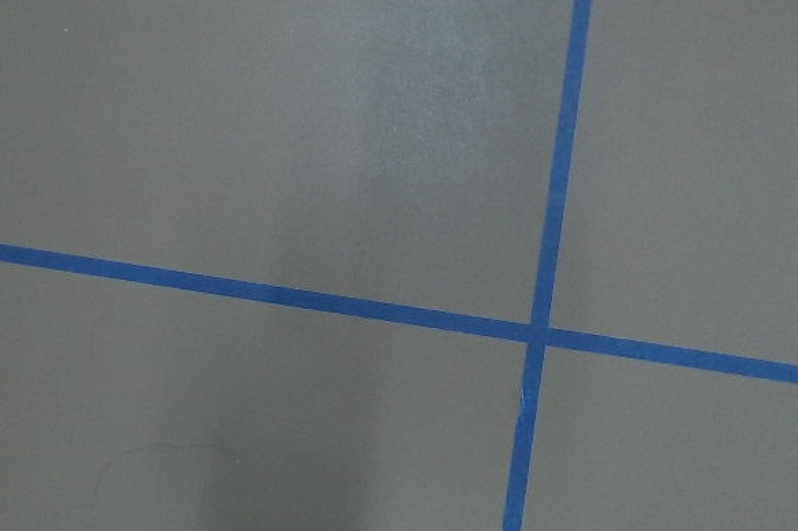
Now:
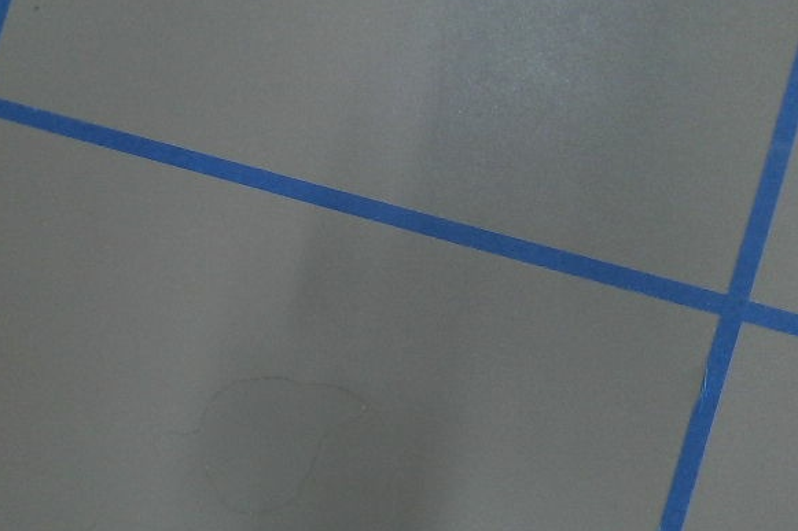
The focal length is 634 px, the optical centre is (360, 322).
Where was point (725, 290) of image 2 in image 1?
[529, 320]
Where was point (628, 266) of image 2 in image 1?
[447, 310]
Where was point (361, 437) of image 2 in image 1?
[239, 487]
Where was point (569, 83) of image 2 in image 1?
[379, 162]
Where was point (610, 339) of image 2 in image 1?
[440, 374]
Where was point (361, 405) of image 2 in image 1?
[236, 459]
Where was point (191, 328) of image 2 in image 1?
[77, 410]
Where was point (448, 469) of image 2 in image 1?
[317, 506]
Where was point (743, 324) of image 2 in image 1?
[547, 347]
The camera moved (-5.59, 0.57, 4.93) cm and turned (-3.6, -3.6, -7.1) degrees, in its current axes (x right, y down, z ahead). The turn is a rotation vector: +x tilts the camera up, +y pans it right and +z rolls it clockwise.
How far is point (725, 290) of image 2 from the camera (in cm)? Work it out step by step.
In image 1: (529, 320)
Lens distortion: small
Corrected for the turn = (529, 320) rotated by (3.6, 3.6, 7.1) degrees = (574, 304)
Shift in x = 574 − 725 = -151 px
Pixels from centre = 574 − 360 = 214 px
Depth = (focal length × move right − pixels from centre × move ahead) ÷ shift = (634 × (-5.59) − 214 × 4.93) ÷ (-151) = (-3544.06 − 1055.02) ÷ (-151) = -4599.08 ÷ (-151) = 30.5 cm
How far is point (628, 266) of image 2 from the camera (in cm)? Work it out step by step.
In image 1: (447, 310)
Lens distortion: small
Corrected for the turn = (447, 310) rotated by (3.6, 3.6, 7.1) degrees = (492, 283)
Shift in x = 492 − 628 = -136 px
Pixels from centre = 492 − 360 = 132 px
Depth = (focal length × move right − pixels from centre × move ahead) ÷ shift = (634 × (-5.59) − 132 × 4.93) ÷ (-136) = (-3544.06 − 650.76) ÷ (-136) = -4194.82 ÷ (-136) = 30.8 cm
